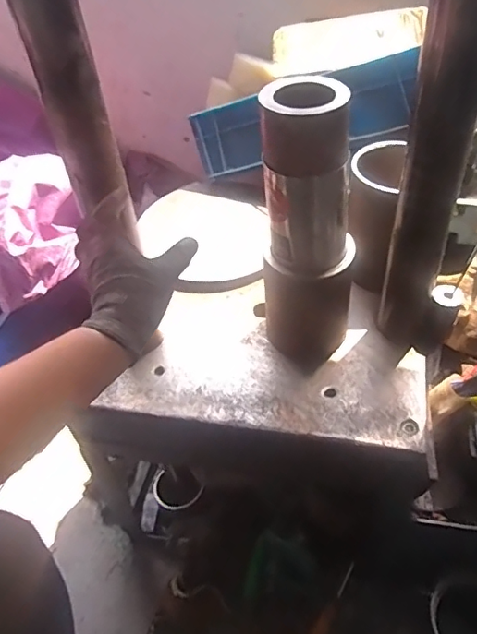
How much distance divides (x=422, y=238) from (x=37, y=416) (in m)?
0.433

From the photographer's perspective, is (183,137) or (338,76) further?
(183,137)

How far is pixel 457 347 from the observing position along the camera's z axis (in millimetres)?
808

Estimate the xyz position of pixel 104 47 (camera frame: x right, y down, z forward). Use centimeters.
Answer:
(-26.3, -53.6, 100.5)

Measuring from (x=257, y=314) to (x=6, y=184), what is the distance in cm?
50.6

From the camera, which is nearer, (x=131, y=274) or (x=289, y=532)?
(x=131, y=274)

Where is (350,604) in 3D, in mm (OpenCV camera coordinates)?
(183, 455, 859)

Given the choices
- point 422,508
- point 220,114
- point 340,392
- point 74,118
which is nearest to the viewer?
point 74,118

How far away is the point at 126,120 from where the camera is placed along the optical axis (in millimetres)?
1190

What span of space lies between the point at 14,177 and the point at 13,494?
0.582 metres

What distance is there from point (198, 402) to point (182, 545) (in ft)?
1.196

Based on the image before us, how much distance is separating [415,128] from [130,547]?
85.1cm

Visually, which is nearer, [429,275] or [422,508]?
[429,275]

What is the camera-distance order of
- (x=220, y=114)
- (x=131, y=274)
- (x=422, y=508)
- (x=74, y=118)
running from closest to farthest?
(x=131, y=274) < (x=74, y=118) < (x=422, y=508) < (x=220, y=114)

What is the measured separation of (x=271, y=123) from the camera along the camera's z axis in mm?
482

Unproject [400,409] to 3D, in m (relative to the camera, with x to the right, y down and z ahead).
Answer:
(0.199, 0.111, 0.624)

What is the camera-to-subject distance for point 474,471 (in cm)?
67.6

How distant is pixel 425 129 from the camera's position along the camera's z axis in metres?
0.479

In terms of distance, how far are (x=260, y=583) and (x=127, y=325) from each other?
1.913 feet

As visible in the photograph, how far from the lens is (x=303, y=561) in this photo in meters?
0.881

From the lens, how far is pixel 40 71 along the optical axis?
0.520m

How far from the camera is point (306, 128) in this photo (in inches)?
19.00

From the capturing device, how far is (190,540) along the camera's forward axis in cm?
90.0
